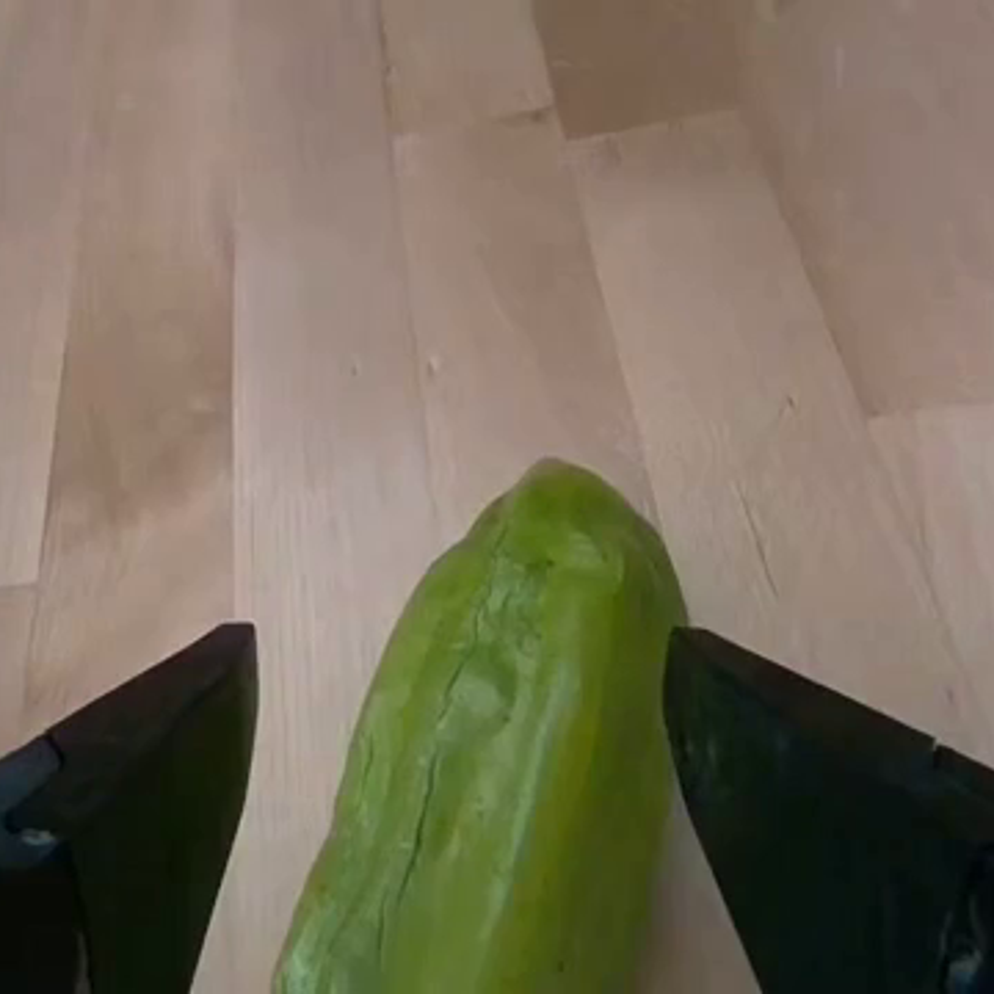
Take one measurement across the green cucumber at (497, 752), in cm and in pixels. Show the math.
Actual size ≈ 5.0 cm
Edges: (363, 710), (668, 807)
Size in pixels = √((668 - 363)² + (807 - 710)²) = 320 px
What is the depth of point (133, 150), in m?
0.275
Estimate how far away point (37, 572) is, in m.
0.210
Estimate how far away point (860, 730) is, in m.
0.076
